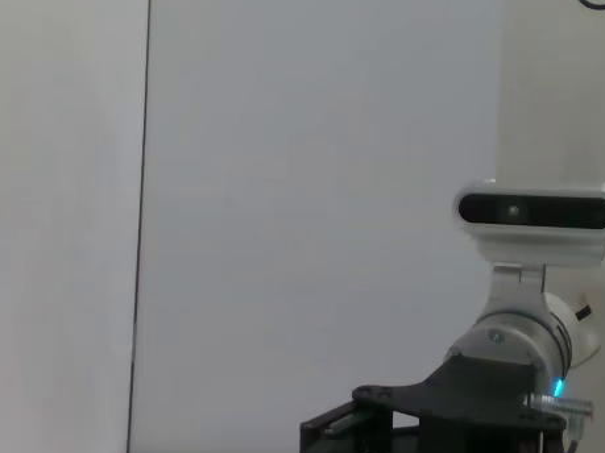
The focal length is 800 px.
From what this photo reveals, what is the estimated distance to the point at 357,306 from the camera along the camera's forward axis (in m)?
0.859

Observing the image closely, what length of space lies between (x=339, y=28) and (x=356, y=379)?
0.381 metres

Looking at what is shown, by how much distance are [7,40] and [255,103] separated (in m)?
0.296

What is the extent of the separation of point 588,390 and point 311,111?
1.131m

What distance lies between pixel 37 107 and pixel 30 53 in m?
0.045

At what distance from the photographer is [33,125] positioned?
0.689 m

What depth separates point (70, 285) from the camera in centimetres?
75.7

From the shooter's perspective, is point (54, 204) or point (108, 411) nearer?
point (54, 204)

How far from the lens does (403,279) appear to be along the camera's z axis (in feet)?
2.802

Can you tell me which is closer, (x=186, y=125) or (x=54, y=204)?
(x=54, y=204)

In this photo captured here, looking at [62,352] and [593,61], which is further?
[593,61]

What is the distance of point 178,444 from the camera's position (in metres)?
0.885

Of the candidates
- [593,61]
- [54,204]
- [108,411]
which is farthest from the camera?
[593,61]

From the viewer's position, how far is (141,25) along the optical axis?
2.897 feet

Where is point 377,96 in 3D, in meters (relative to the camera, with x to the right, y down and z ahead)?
(0.081, -0.141, 0.862)

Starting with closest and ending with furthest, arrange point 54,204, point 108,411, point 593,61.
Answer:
point 54,204, point 108,411, point 593,61

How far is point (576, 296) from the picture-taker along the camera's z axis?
1.800 metres

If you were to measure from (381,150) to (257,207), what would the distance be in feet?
0.488

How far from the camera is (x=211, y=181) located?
0.890m

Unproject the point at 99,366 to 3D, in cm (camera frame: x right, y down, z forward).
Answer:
(-20.2, 14.0, 81.7)

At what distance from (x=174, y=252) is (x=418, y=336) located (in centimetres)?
28.2

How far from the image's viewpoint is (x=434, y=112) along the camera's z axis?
85.5cm

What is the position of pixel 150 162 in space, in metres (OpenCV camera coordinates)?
(-0.168, -0.071, 0.902)
